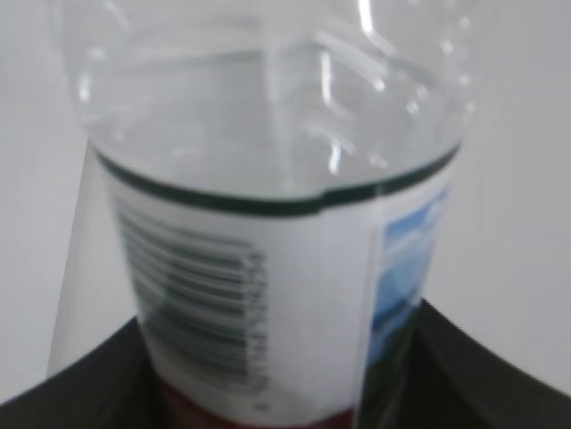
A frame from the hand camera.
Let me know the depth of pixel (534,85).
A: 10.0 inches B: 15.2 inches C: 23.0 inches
A
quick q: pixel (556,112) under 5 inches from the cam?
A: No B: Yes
A
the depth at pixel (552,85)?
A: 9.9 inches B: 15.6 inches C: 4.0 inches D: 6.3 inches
A
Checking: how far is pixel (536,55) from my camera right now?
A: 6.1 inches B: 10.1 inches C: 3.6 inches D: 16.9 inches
B
